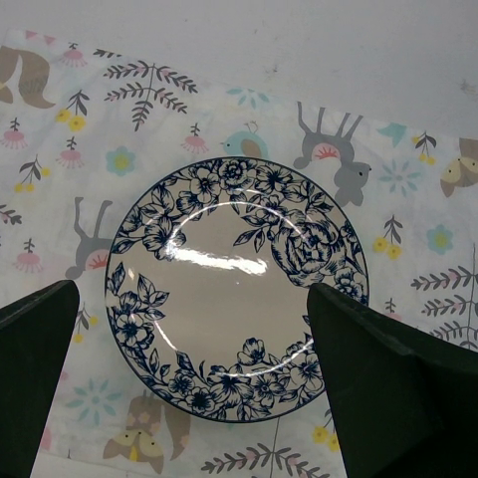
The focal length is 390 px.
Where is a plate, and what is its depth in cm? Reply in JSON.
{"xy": [218, 253], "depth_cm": 33.3}
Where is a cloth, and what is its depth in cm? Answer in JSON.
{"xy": [79, 126], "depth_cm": 34.9}
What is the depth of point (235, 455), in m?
0.315
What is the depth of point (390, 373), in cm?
8.3
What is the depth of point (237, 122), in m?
0.357
